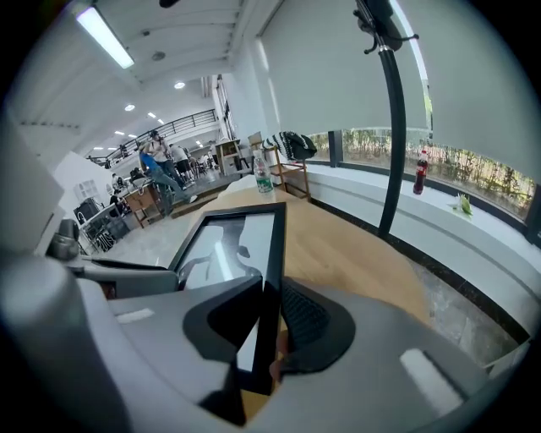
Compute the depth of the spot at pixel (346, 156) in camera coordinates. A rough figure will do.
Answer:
44 inches.
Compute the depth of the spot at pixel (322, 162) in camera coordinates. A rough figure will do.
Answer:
53 inches.
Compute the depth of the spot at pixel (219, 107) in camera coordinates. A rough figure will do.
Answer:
183 inches.
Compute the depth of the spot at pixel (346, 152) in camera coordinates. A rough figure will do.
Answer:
43 inches.
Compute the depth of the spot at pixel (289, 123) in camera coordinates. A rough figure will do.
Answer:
56 inches.
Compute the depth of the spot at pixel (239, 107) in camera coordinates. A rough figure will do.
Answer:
88 inches.
